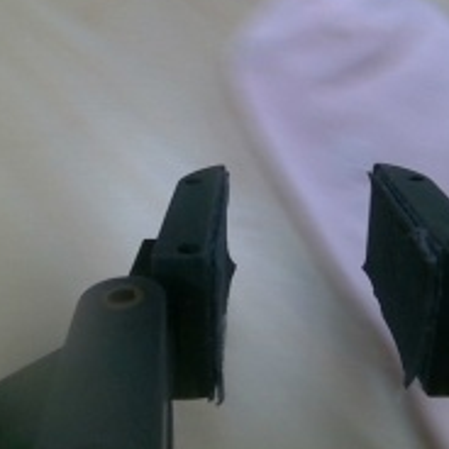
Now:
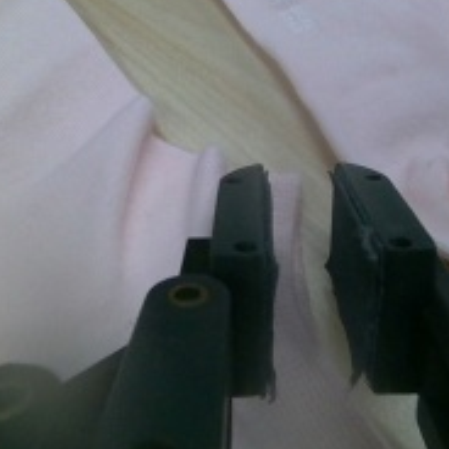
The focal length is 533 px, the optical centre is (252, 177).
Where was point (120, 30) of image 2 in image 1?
hidden
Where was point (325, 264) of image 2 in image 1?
on the gripper
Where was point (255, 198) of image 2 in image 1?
on the gripper
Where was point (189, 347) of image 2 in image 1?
on the gripper
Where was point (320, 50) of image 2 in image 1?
hidden
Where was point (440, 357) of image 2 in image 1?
on the gripper
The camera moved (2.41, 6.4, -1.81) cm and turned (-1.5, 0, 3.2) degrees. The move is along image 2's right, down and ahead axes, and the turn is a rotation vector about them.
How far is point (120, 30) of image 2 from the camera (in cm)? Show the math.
Same point in image 1: hidden, so can't triangulate
Estimated depth ≈ 15.6 cm
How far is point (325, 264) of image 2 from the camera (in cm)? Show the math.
Same point in image 1: it moves with the camera, so can't triangulate
Estimated depth ≈ 9.8 cm
